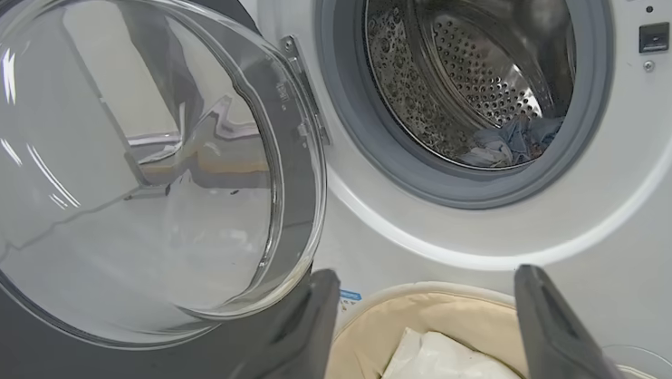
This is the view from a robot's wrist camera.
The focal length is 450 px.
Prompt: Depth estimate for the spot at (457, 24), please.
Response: 0.796 metres

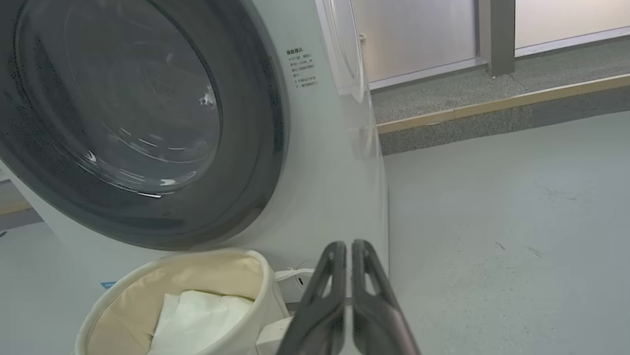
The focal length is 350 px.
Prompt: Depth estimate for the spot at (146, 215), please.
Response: 0.596 metres

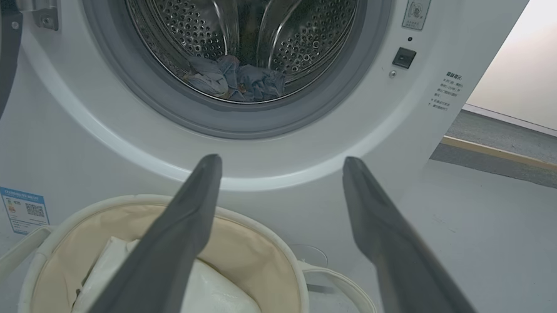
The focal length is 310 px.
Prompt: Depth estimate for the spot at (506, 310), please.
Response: 0.715 metres

